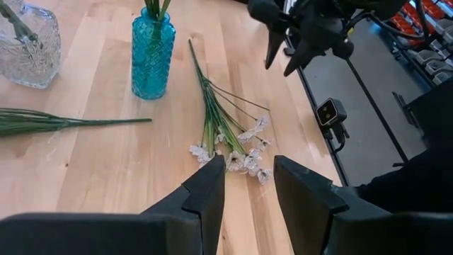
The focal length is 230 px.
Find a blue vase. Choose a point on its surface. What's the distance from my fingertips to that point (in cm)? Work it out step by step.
Where the fingertips would meet: at (249, 170), depth ~ 11.0 cm
Blue vase: at (153, 32), depth ~ 29.0 cm
Ahead = object depth - fingertip depth = 29.0 - 11.0 = 18.0 cm
Right of the fingertips ~ -10.6 cm
Down from the fingertips ~ -14.3 cm
Total distance = sqrt(ahead**2 + right**2 + down**2) = sqrt(18.0**2 + (-10.6)**2 + (-14.3)**2) = 25.3 cm
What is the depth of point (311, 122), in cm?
47.8
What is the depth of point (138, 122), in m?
0.34
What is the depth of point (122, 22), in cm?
46.1
